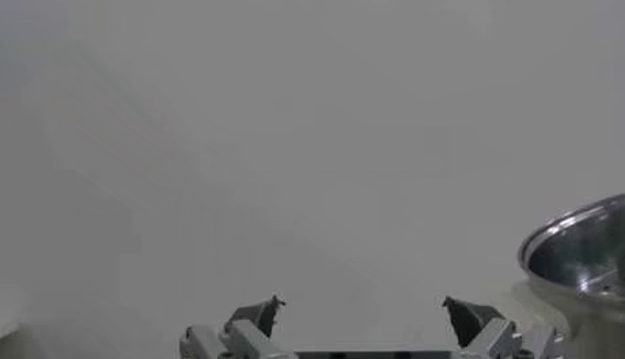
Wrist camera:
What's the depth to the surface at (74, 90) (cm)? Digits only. 63.1
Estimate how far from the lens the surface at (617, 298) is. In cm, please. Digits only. 25.0
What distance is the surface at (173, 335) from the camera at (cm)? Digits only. 65.8
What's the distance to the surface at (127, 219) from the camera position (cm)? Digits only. 64.4
